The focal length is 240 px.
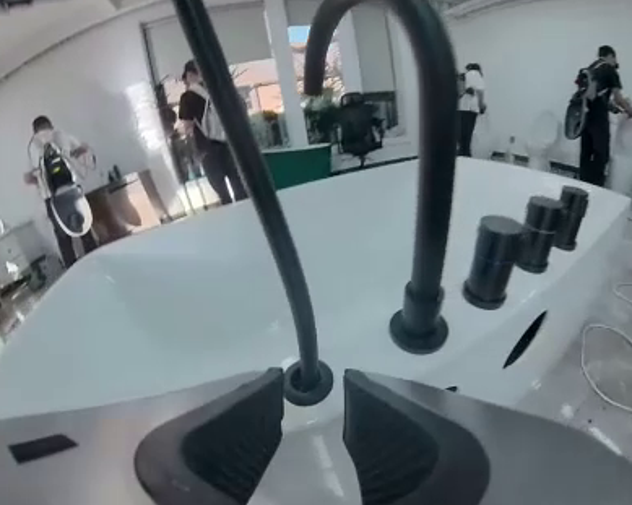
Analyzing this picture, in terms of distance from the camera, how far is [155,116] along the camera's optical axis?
7.762 ft

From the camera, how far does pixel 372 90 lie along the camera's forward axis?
325.6 centimetres

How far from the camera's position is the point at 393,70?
10.455 feet

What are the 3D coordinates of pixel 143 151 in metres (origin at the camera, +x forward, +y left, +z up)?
(2.471, 2.079, 1.223)

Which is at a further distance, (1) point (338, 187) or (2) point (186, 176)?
(2) point (186, 176)

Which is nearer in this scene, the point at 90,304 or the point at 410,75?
the point at 90,304

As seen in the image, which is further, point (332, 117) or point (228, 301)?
point (332, 117)

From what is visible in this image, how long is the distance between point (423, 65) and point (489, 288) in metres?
0.203

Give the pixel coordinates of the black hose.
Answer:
[241, 143]

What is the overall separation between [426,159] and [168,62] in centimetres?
359.8

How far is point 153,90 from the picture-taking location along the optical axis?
2241mm

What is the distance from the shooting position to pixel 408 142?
3651mm

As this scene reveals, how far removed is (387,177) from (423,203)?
745mm

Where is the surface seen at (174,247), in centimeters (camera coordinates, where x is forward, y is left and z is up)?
(62.3, 39.3, 1.4)

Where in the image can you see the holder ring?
[307,379]

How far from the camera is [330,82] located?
300.4 cm

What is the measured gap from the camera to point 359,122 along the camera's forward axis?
297.4cm

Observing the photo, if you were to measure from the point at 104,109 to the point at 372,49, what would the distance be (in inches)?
144.88

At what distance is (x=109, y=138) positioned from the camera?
2.250m
